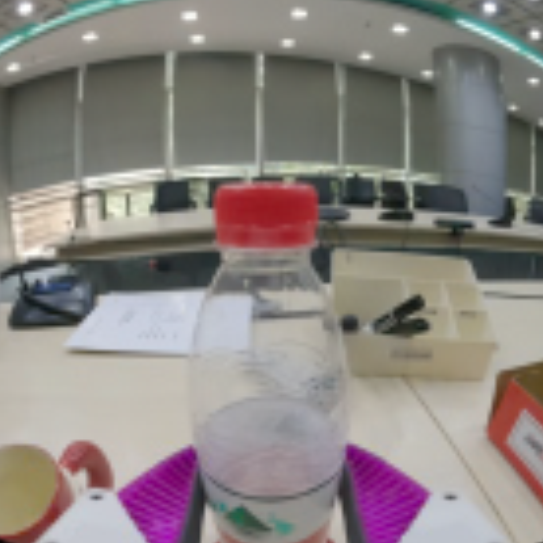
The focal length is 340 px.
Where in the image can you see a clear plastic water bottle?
[269, 387]

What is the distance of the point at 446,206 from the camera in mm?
3021

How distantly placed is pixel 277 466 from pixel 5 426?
37.9cm

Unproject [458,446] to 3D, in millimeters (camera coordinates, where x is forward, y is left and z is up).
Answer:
(263, -181, -163)

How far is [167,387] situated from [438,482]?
1.024ft

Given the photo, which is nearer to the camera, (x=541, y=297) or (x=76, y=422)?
(x=76, y=422)

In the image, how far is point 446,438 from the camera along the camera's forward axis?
0.907ft

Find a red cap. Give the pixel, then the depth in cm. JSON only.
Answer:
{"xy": [269, 218], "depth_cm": 9.4}

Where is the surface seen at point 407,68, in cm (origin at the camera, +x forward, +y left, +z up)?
(455.3, -215.4, 339.2)

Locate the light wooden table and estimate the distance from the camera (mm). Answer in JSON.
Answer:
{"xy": [72, 395], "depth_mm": 352}

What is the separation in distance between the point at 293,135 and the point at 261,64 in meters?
1.262

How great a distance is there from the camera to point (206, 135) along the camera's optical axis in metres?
4.710

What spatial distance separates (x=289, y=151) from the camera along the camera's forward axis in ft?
16.748

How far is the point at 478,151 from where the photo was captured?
3416 mm

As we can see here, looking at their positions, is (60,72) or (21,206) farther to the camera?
(21,206)

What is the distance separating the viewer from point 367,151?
5400mm

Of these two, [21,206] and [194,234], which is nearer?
[194,234]

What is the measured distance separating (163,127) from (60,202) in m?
1.857

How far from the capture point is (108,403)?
343 mm

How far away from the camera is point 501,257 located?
2033mm

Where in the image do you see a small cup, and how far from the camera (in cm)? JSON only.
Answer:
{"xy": [17, 489], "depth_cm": 11.9}
